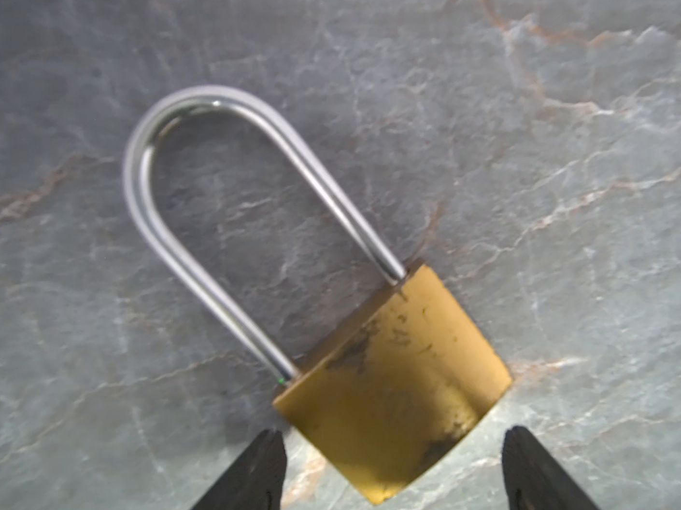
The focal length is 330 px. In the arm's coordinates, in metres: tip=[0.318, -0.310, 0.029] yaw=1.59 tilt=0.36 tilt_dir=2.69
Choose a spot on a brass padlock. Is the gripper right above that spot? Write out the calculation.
Brass padlock: pixel (395, 380)
Spot straight below the gripper: (385, 452)
Offset right in the picture ≈ 0.002 m
Offset up in the picture ≈ 0.022 m
Picture right, in the arm's axes = (cos(yaw), sin(yaw)) = (cos(1.59), sin(1.59)) = (-0.019, 1.000)
Picture up, in the arm's axes = (-sin(yaw), cos(yaw)) = (-1.000, -0.019)
Move = offset right × picture right + offset up × picture up = 0.002 × (-0.019, 1.000) + 0.022 × (-1.000, -0.019) = (-0.022, 0.002) m
Goal = tip + move = (0.318, -0.310) + (-0.022, 0.002) = (0.296, -0.308) m
Length of the move = √((-0.022)² + 0.002²) = 0.022 m
Lined up (within 0.02 m)? 0.022 ≥ 0.02, so no
